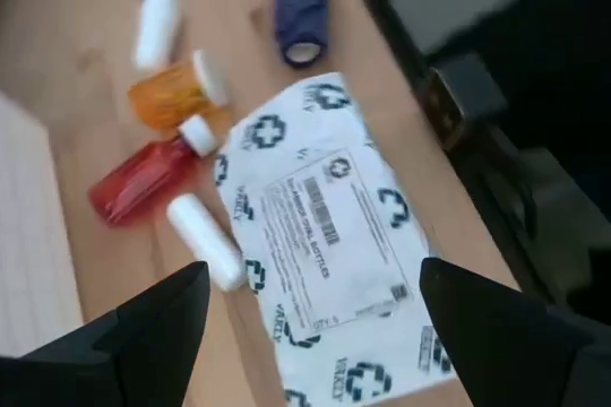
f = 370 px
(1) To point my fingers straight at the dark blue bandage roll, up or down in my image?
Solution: up
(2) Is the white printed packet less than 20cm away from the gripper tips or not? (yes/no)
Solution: yes
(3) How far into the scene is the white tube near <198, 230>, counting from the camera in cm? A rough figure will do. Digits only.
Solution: 26
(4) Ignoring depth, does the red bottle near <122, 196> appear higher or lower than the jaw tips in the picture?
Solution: higher
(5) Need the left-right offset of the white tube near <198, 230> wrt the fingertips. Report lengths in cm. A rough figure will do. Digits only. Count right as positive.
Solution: -7
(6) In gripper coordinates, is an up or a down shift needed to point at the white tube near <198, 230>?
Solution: down
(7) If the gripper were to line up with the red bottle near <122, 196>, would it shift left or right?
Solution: left
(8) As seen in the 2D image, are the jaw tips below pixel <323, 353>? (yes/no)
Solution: no
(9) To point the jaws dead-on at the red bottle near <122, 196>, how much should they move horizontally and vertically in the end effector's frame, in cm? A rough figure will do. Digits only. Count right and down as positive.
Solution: [-13, 3]
